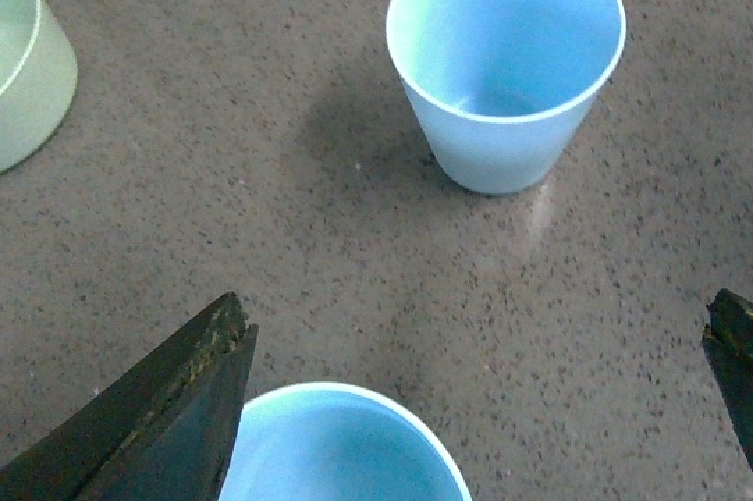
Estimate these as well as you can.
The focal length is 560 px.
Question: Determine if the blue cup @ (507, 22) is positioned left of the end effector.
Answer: no

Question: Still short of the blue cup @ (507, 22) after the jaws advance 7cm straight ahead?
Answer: yes

